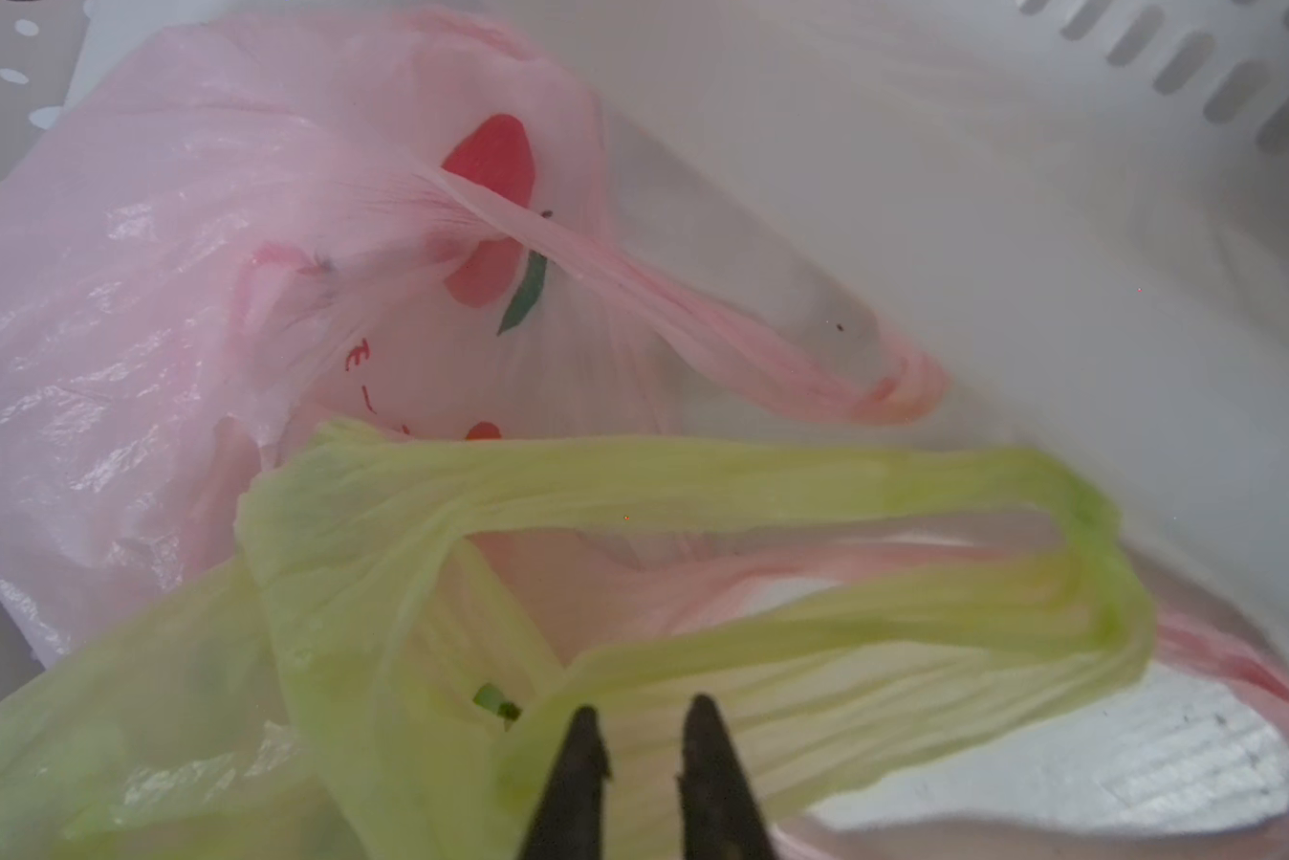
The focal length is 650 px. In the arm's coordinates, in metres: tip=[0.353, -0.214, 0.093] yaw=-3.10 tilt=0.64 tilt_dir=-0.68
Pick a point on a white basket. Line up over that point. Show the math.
White basket: pixel (1125, 75)
Where the gripper would land: (779, 564)
Offset right in the picture: about 0.066 m
Offset up in the picture: about 0.100 m
Picture right, in the arm's axes = (cos(yaw), sin(yaw)) = (cos(-3.10), sin(-3.10)) = (-0.999, -0.042)
Picture up, in the arm's axes = (-sin(yaw), cos(yaw)) = (0.042, -0.999)
Move = offset right * picture right + offset up * picture up = 0.066 * (-0.999, -0.042) + 0.100 * (0.042, -0.999) = (-0.062, -0.103) m
Target = tip + move = (0.353, -0.214) + (-0.062, -0.103) = (0.291, -0.317) m
Distance to move = sqrt((-0.062)^2 + (-0.103)^2) = 0.120 m
Lined up before moving (within 0.02 m)? 0.120 >= 0.02, so no
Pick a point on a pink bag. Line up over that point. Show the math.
Pink bag: pixel (302, 230)
Where the gripper would land: (779, 564)
Offset right in the picture: about -0.160 m
Offset up in the picture: about 0.087 m
Picture right, in the arm's axes = (cos(yaw), sin(yaw)) = (cos(-3.10), sin(-3.10)) = (-0.999, -0.042)
Picture up, in the arm's axes = (-sin(yaw), cos(yaw)) = (0.042, -0.999)
Move = offset right * picture right + offset up * picture up = -0.160 * (-0.999, -0.042) + 0.087 * (0.042, -0.999) = (0.163, -0.080) m
Target = tip + move = (0.353, -0.214) + (0.163, -0.080) = (0.516, -0.294) m
Distance to move = sqrt(0.163^2 + (-0.080)^2) = 0.182 m
Lined up before moving (within 0.02 m)? 0.182 >= 0.02, so no
